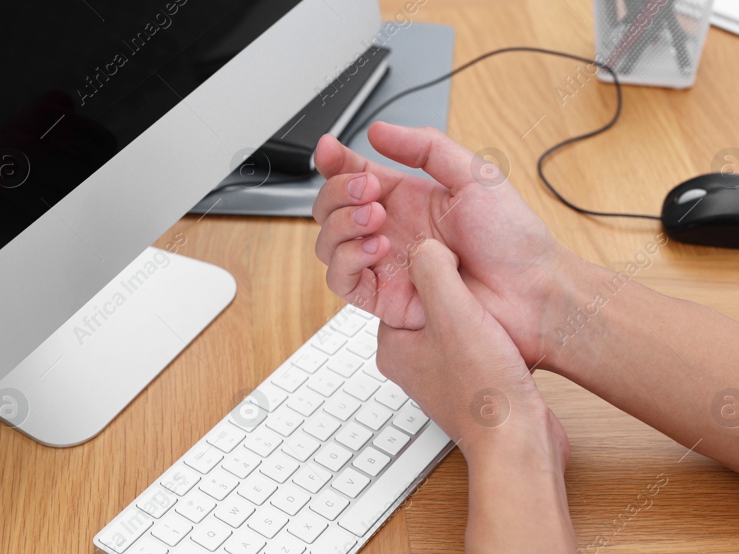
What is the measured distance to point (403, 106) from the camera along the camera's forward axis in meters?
0.92

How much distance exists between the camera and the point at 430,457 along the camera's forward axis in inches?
23.2

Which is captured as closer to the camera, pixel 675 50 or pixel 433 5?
pixel 675 50

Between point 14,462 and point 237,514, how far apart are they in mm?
214

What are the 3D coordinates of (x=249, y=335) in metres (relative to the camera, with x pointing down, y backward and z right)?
(0.06, -0.71, -0.11)

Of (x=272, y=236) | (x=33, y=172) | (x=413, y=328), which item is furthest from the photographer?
(x=272, y=236)

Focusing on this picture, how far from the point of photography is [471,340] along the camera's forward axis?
2.02 feet

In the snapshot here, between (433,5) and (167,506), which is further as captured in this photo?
(433,5)

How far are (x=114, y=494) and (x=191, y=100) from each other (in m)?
0.33

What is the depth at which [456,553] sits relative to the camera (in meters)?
0.54

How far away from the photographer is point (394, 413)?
63cm

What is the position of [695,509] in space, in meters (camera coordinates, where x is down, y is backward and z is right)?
(0.18, -0.56, 0.25)

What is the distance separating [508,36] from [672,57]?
0.22 m

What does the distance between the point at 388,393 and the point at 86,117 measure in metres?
0.33

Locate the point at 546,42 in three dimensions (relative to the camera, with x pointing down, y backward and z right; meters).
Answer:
(-0.32, -1.02, 0.24)

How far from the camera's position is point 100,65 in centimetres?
55

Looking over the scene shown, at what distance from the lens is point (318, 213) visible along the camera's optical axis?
2.27ft

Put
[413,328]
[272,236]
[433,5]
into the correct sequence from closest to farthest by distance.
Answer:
[413,328] → [272,236] → [433,5]

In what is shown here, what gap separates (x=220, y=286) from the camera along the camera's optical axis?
2.46ft

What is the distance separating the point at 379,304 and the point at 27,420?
325 millimetres

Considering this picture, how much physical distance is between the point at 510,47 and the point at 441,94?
14 centimetres

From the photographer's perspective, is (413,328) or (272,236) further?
(272,236)

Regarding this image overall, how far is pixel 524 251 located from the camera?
0.68 metres
